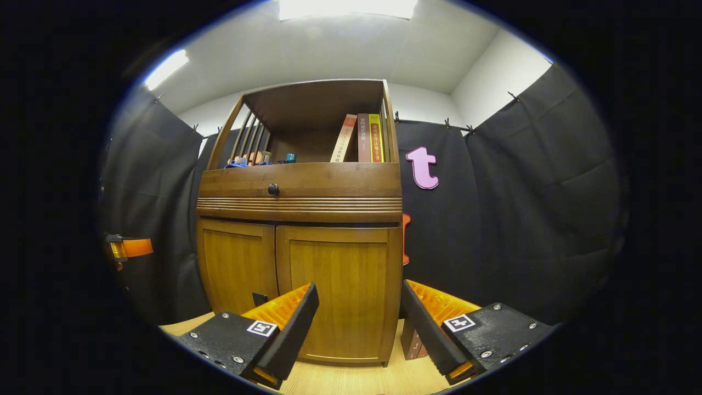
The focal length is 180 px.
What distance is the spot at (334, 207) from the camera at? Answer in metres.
0.37m

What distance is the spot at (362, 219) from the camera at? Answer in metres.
0.37m

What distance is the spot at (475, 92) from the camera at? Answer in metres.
1.33m

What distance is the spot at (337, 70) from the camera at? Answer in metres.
1.70m

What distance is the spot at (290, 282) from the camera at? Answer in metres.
0.35m

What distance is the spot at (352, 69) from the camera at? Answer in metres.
1.69m

